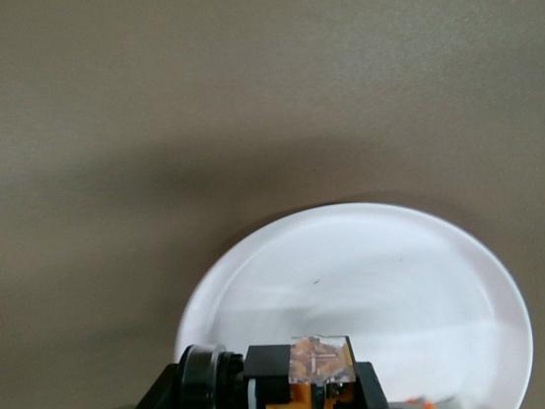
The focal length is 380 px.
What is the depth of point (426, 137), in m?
0.183
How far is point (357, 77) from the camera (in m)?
0.176
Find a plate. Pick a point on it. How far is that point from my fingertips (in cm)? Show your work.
Where the fingertips would meet: at (268, 377), depth ~ 16.4 cm
Plate: at (393, 278), depth ~ 20.1 cm
Forward = object depth - fingertip depth = 20.1 - 16.4 = 3.7 cm
Right of the fingertips ~ 6.3 cm
Down from the fingertips ~ -3.9 cm
Straight-line distance = sqrt(forward**2 + right**2 + down**2) = sqrt(3.7**2 + 6.3**2 + (-3.9)**2) = 8.3 cm
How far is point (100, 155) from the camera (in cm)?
19.0
